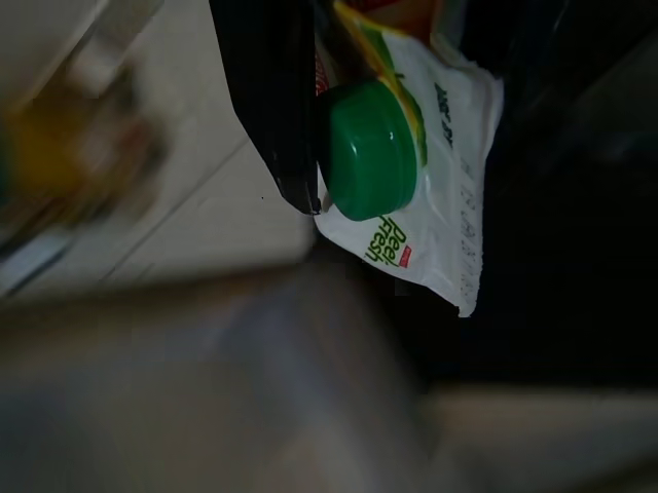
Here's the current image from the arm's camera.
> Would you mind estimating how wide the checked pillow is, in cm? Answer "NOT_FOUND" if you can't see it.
NOT_FOUND
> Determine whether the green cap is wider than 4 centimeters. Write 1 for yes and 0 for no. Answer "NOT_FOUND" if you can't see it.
0
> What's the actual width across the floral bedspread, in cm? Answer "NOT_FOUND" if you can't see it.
NOT_FOUND
